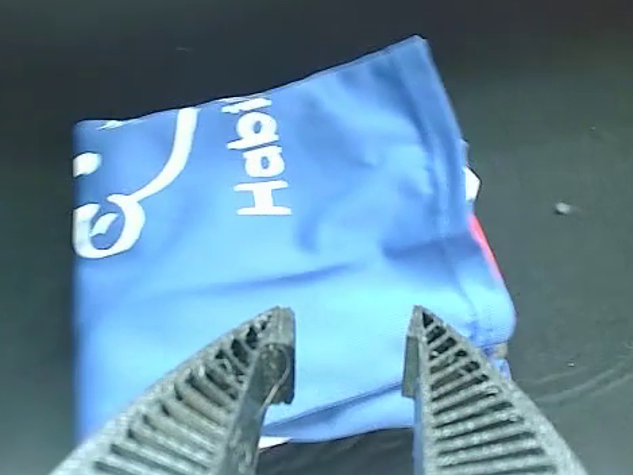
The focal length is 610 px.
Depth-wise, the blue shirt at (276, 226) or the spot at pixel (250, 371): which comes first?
The spot at pixel (250, 371)

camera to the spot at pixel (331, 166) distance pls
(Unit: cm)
27.7 centimetres

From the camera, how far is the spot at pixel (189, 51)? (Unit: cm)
36.5 centimetres

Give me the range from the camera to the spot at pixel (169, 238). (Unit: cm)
25.8 centimetres

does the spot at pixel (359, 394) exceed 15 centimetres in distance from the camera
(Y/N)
Y

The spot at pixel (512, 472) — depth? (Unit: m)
0.087 metres

